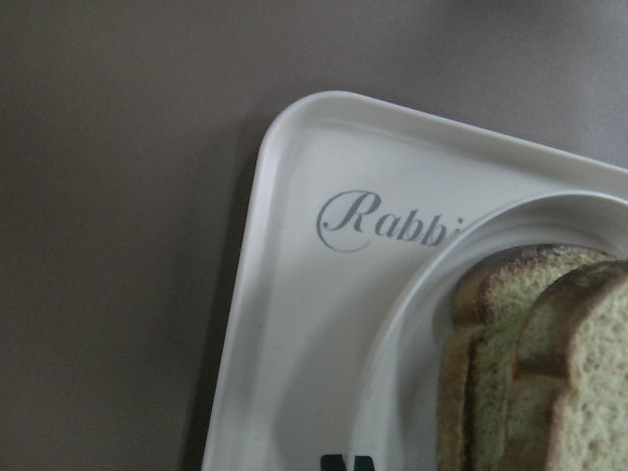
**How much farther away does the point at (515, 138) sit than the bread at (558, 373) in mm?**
around 79 millimetres

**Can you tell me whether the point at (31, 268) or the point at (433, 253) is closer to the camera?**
the point at (31, 268)

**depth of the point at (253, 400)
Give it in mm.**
around 185 millimetres

